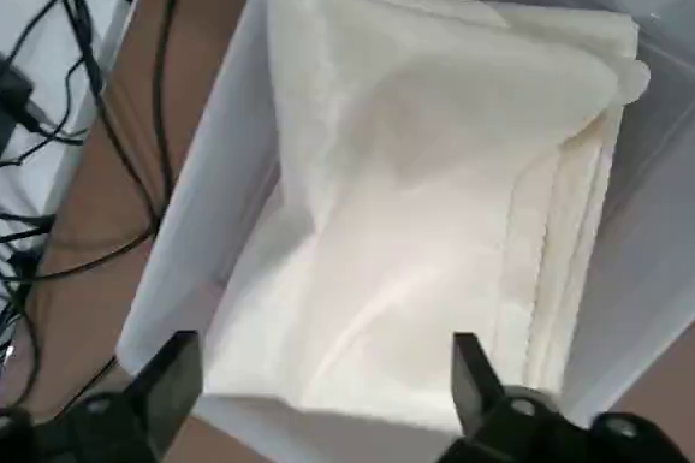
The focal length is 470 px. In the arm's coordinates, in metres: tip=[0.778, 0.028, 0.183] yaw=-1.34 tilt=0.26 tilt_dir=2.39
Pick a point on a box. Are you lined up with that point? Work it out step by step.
Box: pixel (676, 197)
Going straight down, the gripper lands at: (366, 269)
Offset right in the image ≈ 0.153 m
Offset up in the image ≈ 0.020 m
Image right, in the arm's axes = (cos(yaw), sin(yaw)) = (cos(-1.34), sin(-1.34)) = (0.229, -0.973)
Image up, in the arm's axes = (-sin(yaw), cos(yaw)) = (0.973, 0.229)
Move = offset right × image right + offset up × image up = 0.153 × (0.229, -0.973) + 0.020 × (0.973, 0.229) = (0.054, -0.144) m
Goal = tip + move = (0.778, 0.028) + (0.054, -0.144) = (0.832, -0.116) m
Distance to move = √(0.054² + (-0.144)²) = 0.154 m
Lined up (within 0.02 m)? 0.154 ≥ 0.02, so no
